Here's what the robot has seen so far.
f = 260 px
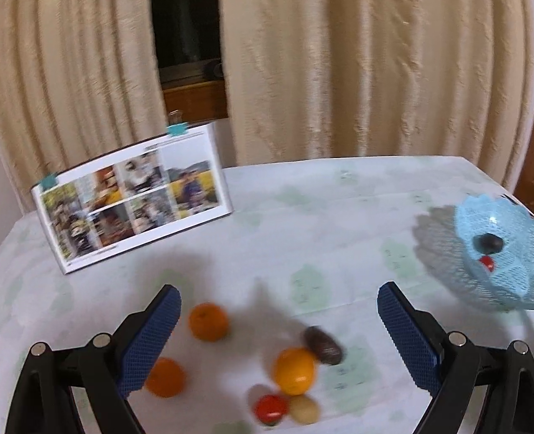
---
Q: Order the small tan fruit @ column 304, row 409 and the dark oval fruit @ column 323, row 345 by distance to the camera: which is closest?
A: small tan fruit
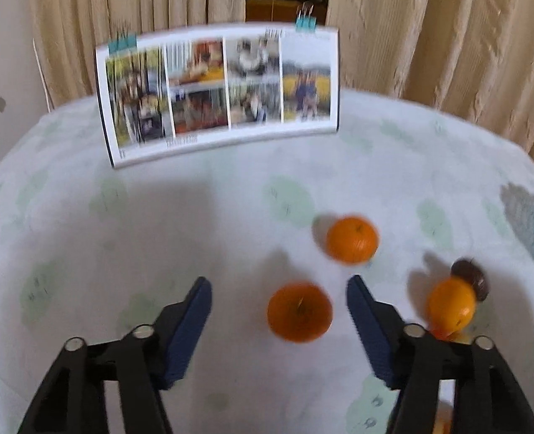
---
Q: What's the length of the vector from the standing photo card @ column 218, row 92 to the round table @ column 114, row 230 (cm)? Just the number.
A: 18.2
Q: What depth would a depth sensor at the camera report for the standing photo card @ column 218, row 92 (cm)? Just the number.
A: 26.1
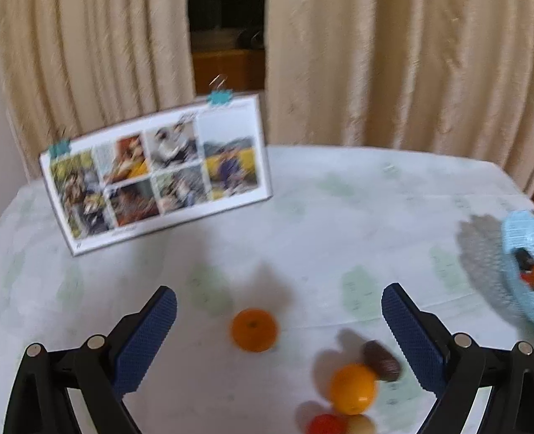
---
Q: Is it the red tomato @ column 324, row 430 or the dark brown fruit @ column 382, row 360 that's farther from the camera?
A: dark brown fruit
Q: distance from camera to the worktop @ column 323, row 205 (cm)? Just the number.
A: 34.6
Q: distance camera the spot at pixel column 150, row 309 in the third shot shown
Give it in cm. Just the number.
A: 8.7
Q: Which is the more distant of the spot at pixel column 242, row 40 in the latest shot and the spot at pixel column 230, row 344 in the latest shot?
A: spot at pixel column 242, row 40 in the latest shot
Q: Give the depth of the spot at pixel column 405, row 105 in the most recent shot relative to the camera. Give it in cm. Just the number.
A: 52.5
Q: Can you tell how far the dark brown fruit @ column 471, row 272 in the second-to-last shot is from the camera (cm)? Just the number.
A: 15.0
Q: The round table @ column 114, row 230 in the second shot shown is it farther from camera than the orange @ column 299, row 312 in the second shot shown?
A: Yes.
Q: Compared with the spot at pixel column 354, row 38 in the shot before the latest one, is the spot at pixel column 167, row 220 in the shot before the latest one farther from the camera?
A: No.
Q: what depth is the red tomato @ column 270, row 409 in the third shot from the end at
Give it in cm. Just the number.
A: 15.4
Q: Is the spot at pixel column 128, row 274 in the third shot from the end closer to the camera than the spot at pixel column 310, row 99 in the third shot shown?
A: Yes.
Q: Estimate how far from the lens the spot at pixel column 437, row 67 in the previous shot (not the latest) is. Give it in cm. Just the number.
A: 46.8
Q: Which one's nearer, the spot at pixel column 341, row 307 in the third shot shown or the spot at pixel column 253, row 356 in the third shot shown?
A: spot at pixel column 253, row 356 in the third shot shown
